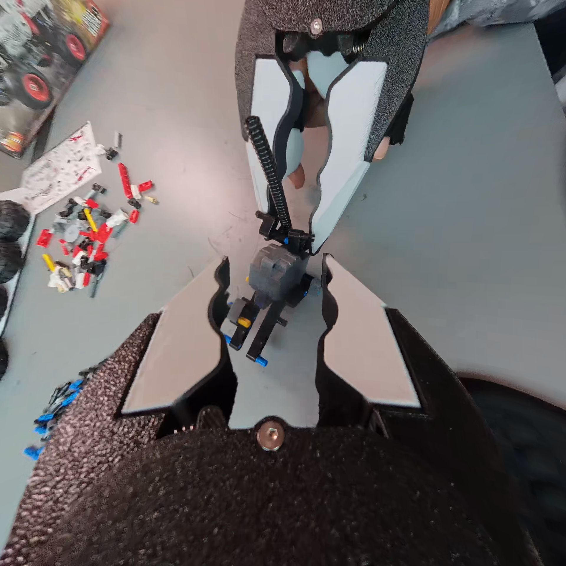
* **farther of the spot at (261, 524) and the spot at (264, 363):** spot at (264, 363)
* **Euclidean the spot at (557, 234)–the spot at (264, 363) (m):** 0.211
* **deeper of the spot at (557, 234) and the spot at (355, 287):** spot at (557, 234)
